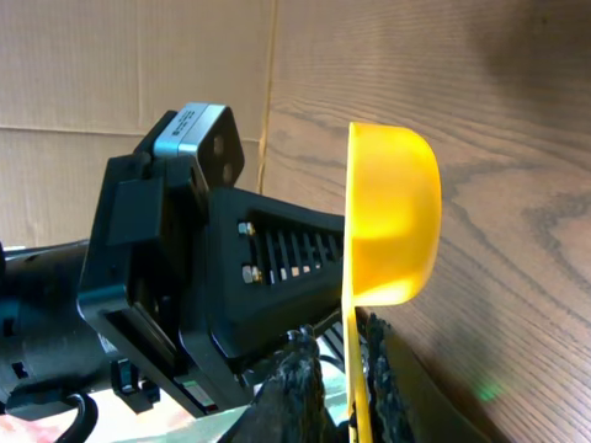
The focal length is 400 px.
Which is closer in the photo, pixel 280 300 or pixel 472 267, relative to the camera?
pixel 280 300

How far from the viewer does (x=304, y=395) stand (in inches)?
2.63

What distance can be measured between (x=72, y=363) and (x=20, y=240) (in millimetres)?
671

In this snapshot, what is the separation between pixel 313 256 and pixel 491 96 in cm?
20.1

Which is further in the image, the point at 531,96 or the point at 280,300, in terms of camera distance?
the point at 531,96

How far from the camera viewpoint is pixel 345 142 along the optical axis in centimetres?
47.6

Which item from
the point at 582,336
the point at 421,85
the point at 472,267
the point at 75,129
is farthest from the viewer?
the point at 75,129

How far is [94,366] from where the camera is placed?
5.32 inches

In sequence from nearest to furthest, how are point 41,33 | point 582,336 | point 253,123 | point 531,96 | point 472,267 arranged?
point 582,336 → point 531,96 → point 472,267 → point 41,33 → point 253,123

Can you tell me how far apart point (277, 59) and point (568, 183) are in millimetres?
593

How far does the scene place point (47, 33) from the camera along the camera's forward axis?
60.6 cm

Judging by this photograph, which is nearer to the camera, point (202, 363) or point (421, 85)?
point (202, 363)

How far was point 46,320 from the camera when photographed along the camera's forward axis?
13.4 centimetres

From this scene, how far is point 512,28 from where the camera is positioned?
249mm

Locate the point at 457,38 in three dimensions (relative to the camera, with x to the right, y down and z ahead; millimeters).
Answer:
(125, -141, 297)

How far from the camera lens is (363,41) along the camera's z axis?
0.431m

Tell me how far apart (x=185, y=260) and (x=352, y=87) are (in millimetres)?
378

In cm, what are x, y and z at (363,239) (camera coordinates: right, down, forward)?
(2.1, 0.5, 11.8)

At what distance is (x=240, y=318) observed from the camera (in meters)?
0.123

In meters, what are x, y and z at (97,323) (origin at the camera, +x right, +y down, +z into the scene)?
(-0.050, 0.026, 0.107)

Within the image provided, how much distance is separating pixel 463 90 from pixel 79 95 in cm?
58.8

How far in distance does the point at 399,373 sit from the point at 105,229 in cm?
9.1

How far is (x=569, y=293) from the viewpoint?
0.712ft
